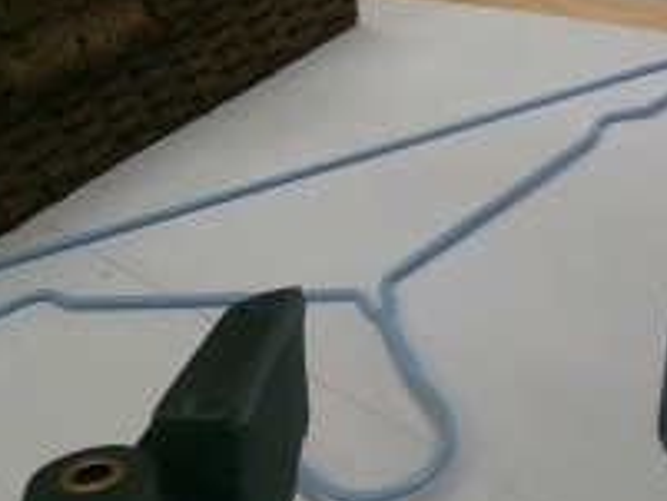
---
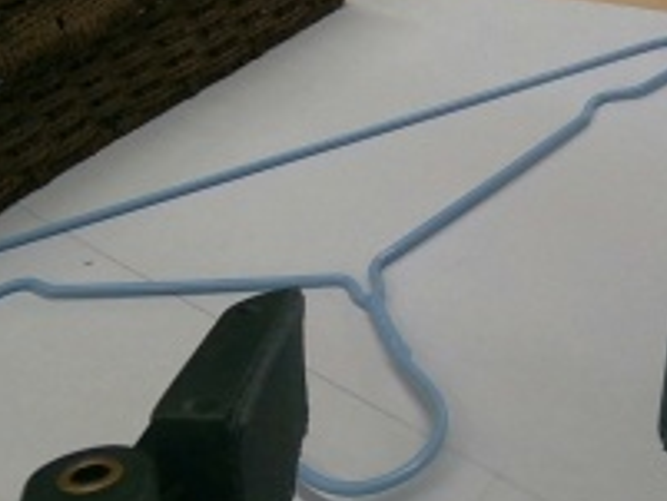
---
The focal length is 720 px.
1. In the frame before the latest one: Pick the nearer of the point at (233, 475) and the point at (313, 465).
the point at (233, 475)
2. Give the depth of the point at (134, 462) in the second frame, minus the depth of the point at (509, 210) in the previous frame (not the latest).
-9.1 in
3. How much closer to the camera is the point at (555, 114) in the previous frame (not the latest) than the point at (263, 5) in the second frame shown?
3.4 in
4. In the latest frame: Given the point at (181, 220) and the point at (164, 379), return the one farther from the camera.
the point at (181, 220)
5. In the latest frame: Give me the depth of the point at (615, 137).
12.2 in
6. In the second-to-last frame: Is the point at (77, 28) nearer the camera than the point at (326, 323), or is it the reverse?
the point at (326, 323)
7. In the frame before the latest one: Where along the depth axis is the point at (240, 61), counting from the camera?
17.4 in
